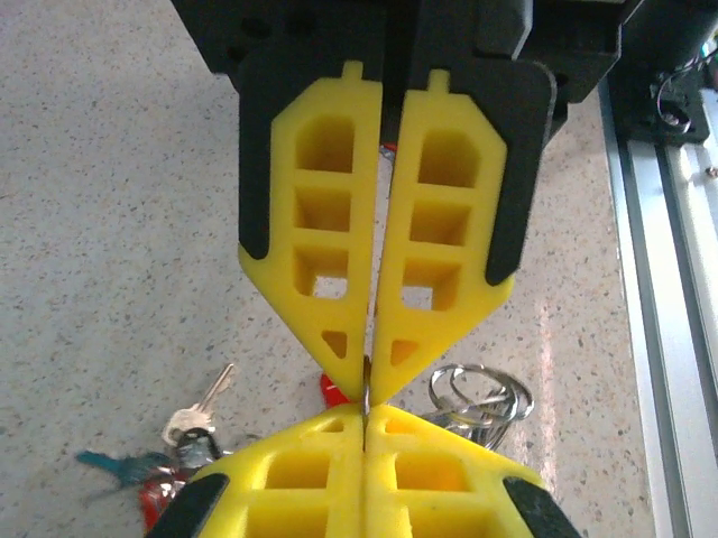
Relative to the end effector, the key @ (198, 415) falls on the left.
The approach-axis offset between the TCP and the key @ (198, 415) is 0.112 metres.
